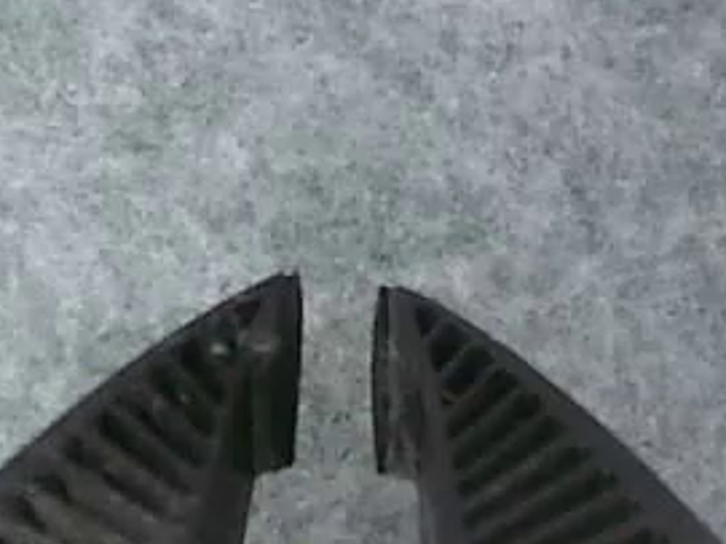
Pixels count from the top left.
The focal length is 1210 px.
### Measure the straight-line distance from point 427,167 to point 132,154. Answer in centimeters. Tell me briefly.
The real-world distance between point 427,167 and point 132,154 is approximately 3.8 cm.

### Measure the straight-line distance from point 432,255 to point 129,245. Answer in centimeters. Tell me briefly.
The real-world distance between point 432,255 and point 129,245 is approximately 3.9 cm.

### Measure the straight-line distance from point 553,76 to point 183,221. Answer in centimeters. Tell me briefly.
The real-world distance between point 553,76 and point 183,221 is approximately 5.3 cm.

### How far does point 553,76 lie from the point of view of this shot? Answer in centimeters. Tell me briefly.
From where the picture was taken, point 553,76 is about 16.1 cm away.

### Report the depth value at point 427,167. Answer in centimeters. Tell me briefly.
The estimated depth of point 427,167 from the camera is 15.9 cm.

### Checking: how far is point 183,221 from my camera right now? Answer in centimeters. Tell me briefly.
Seen from the camera, point 183,221 lies at a depth of 15.5 cm.

